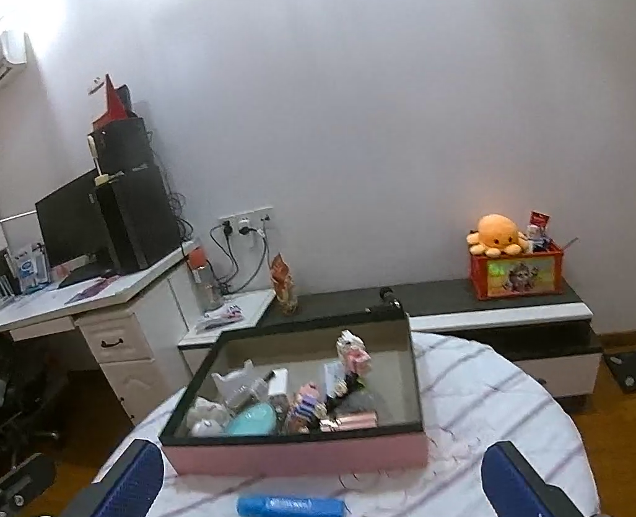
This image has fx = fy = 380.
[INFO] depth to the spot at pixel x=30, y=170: 66.1 inches
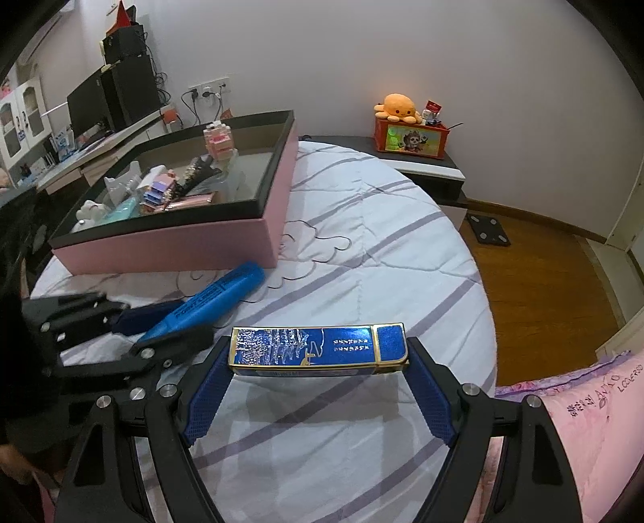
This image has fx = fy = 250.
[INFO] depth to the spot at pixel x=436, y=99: 35.5 inches
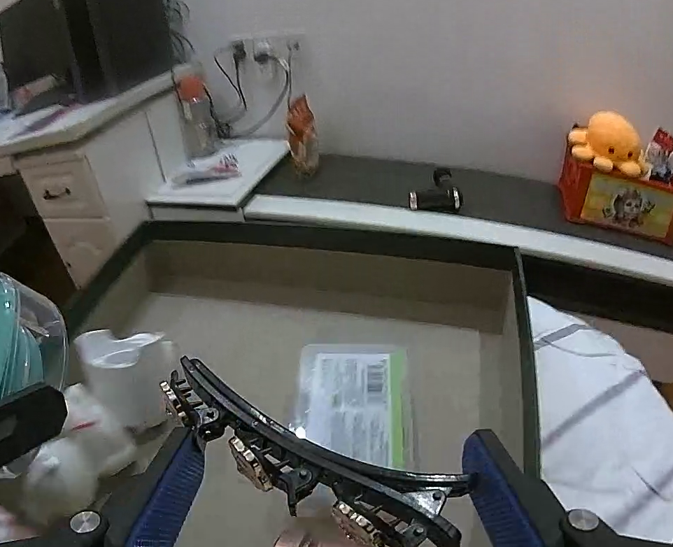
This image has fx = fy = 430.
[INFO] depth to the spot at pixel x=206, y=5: 42.5 inches
